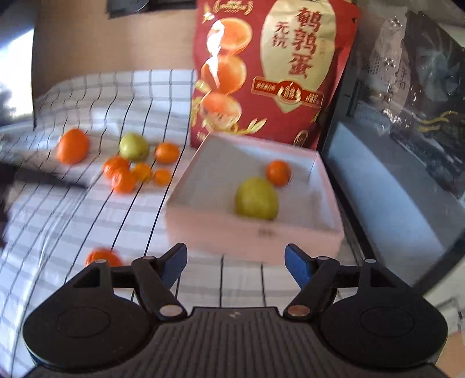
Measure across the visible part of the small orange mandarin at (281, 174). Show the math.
Actual span ≈ 4.5 cm
Edge pixels: (270, 163), (288, 182)
Span in pixels = sqrt((288 - 270)^2 + (182 - 163)^2) = 26 px
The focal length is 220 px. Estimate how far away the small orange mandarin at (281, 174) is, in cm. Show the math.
Depth = focal length * actual span / span in pixels = 220 * 4.5 / 26 = 38.1 cm
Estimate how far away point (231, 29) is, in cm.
27.5
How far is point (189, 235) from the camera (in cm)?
23.8
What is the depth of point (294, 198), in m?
0.356
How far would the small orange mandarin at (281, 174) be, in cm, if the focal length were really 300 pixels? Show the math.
Depth = focal length * actual span / span in pixels = 300 * 4.5 / 26 = 51.9 cm
